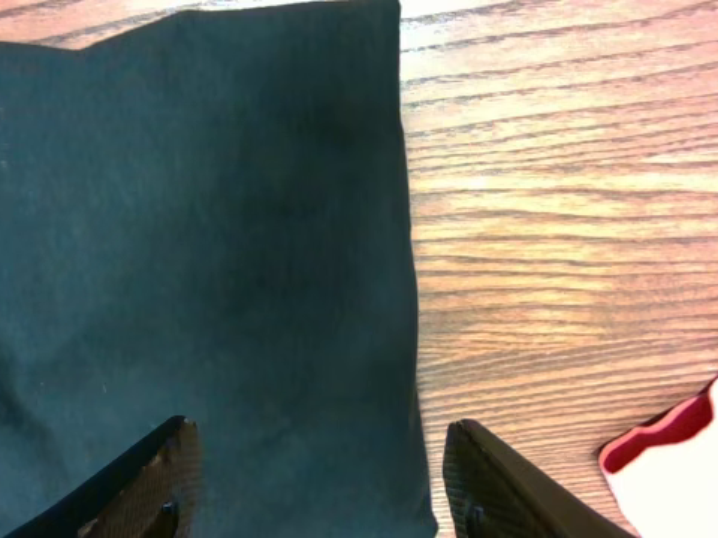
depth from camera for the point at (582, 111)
Approximately 17.6 cm

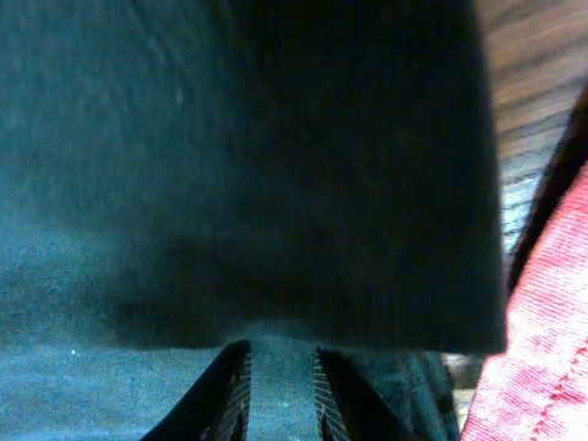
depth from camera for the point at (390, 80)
Approximately 5.3 cm

